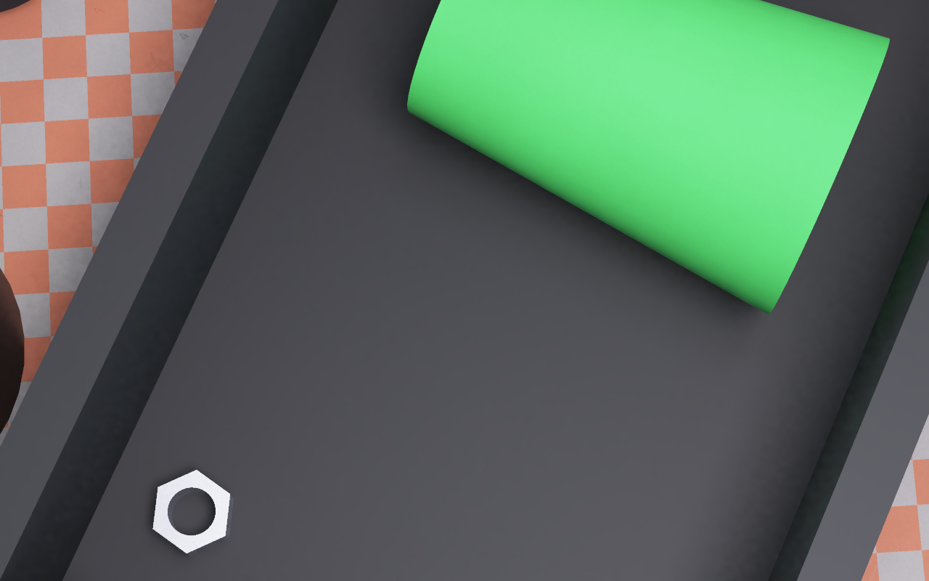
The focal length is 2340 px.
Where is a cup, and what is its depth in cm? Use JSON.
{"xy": [660, 118], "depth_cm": 57.7}
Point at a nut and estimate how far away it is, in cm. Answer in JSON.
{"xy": [178, 491], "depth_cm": 61.9}
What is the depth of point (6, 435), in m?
0.56
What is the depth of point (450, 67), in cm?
59.1
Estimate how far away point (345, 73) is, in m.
0.65
